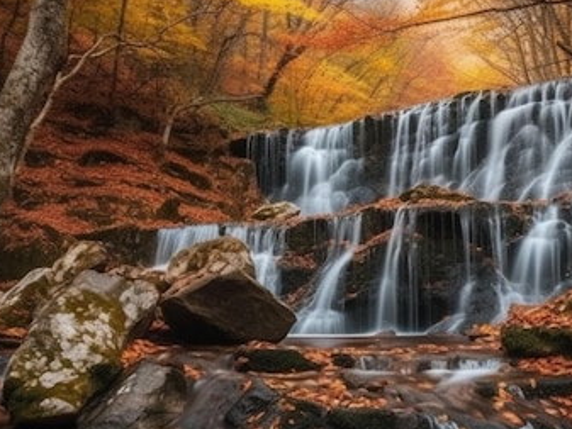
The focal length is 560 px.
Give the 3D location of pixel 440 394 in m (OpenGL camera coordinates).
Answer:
(1.36, -1.58, -4.74)

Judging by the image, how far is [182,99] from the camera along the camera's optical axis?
20.7m

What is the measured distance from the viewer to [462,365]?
5563 millimetres

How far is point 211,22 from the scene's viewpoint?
24.0 metres

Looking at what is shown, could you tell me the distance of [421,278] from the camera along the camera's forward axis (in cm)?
911

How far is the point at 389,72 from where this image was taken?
27.9m

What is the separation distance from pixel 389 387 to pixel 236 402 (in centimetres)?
136

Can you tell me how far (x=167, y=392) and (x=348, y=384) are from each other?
1584 millimetres

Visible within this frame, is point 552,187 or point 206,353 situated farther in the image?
point 552,187

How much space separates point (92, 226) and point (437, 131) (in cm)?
887

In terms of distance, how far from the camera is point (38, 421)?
180 inches

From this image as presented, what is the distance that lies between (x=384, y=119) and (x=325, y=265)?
7.34 m

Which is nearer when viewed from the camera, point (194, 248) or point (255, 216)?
point (194, 248)

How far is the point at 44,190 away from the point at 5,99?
24.0 ft

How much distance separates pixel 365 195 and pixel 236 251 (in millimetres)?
7713

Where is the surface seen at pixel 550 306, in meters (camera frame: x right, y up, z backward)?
(3.18, -1.10, -6.37)

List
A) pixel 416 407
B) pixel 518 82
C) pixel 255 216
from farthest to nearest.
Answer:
pixel 518 82 → pixel 255 216 → pixel 416 407

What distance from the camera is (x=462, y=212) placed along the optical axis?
30.4ft

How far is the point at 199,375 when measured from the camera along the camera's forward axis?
210 inches

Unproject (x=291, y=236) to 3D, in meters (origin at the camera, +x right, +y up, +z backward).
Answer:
(0.13, -0.44, -10.98)

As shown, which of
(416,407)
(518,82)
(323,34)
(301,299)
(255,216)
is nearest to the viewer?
(416,407)

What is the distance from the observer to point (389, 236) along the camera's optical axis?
31.7ft

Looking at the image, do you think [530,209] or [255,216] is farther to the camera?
[255,216]
